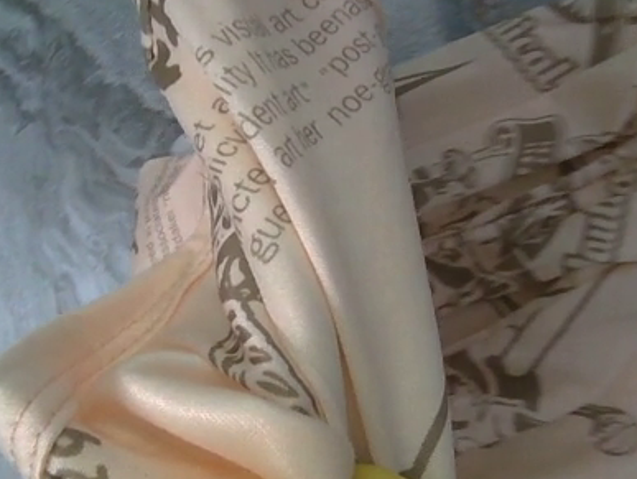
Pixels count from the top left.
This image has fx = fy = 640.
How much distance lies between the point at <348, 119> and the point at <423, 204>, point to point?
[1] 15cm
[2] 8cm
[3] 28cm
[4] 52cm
1
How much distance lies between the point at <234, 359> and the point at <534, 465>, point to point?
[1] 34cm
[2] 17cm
2
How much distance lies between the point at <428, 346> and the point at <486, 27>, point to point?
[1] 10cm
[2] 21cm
2
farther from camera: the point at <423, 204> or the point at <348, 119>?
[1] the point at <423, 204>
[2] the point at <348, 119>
1
